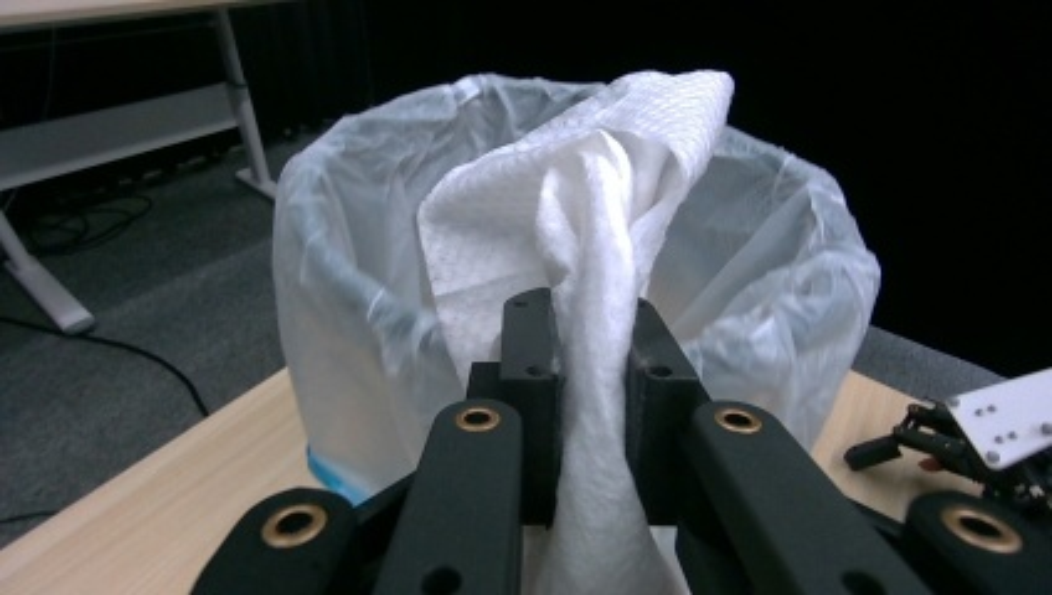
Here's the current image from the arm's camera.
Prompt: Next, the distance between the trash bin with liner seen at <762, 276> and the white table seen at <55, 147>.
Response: 79 inches

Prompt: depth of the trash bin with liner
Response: 10 inches

